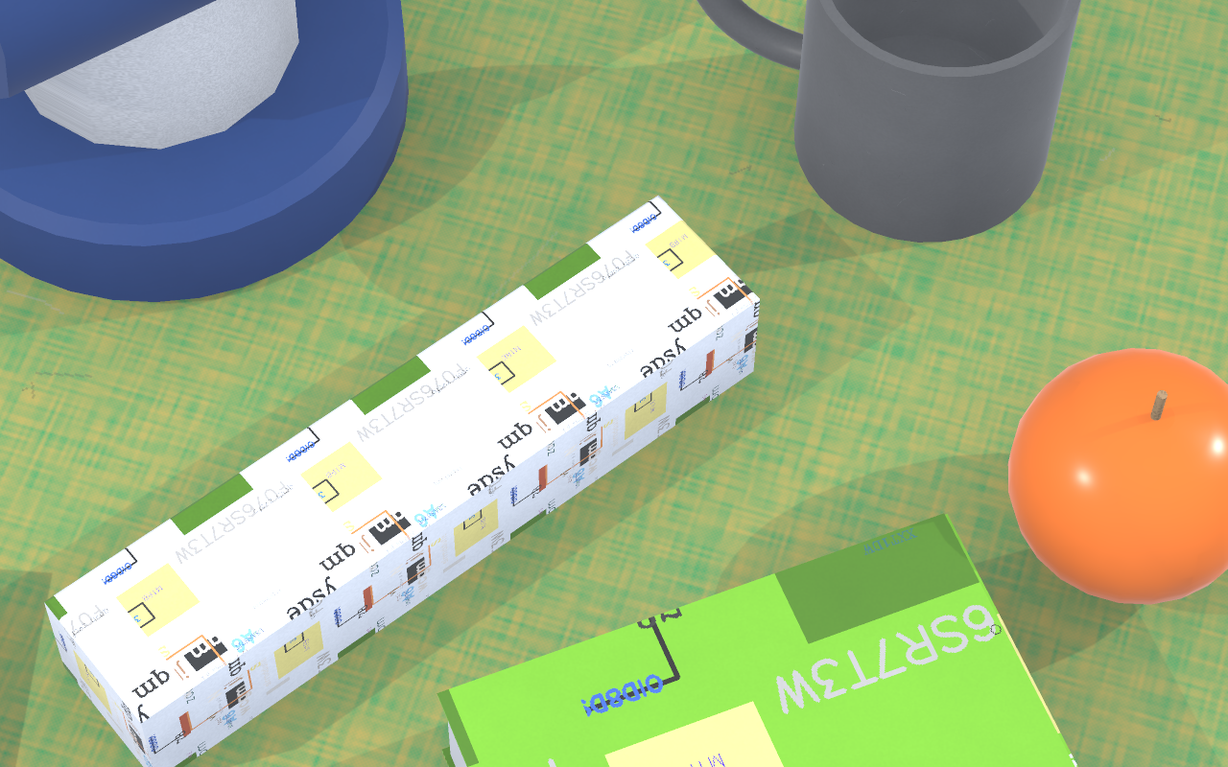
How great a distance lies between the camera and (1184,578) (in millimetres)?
788

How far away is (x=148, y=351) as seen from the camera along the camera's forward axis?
85.8 centimetres

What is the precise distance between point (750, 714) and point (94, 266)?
21.7 cm

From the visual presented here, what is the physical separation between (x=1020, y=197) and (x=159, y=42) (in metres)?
0.24

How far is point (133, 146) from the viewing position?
2.786 ft

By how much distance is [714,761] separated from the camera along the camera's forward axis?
0.76m

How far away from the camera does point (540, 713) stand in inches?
30.24

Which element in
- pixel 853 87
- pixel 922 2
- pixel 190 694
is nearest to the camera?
pixel 190 694

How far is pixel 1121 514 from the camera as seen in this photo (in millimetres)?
778

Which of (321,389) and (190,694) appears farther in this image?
(321,389)

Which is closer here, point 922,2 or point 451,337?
point 451,337

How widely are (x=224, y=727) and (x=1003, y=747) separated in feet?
0.62

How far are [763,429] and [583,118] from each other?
0.11m

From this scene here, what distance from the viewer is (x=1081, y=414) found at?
786mm

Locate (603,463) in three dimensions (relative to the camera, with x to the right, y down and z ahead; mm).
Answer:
(-3, 21, 834)

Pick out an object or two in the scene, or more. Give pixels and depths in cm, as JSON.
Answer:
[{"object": "box", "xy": [404, 487], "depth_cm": 79.5}]

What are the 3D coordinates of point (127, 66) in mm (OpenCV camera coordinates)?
(-123, -80, 819)

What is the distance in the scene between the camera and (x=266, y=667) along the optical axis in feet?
2.58
